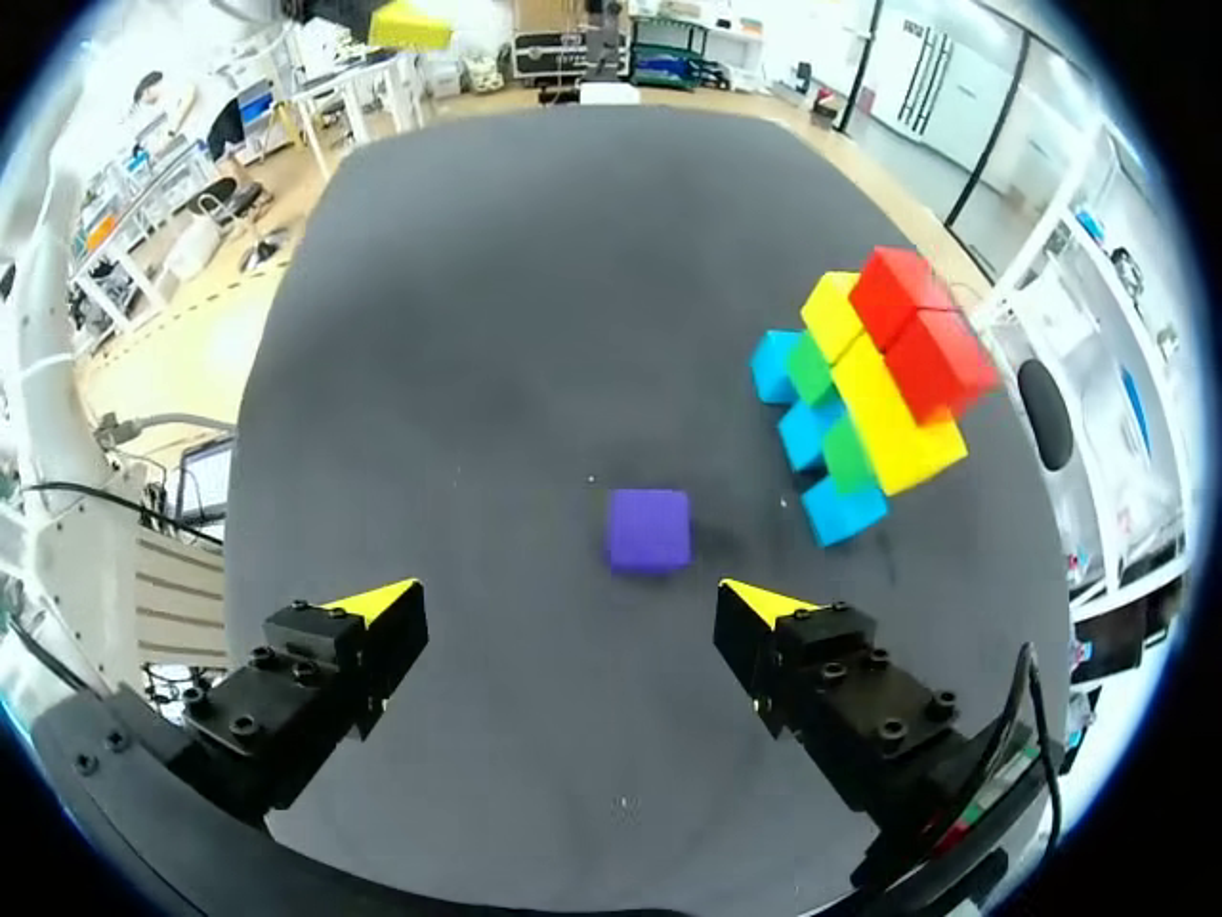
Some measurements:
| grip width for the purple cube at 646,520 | 32 millimetres |
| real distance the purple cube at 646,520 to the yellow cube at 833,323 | 115 millimetres |
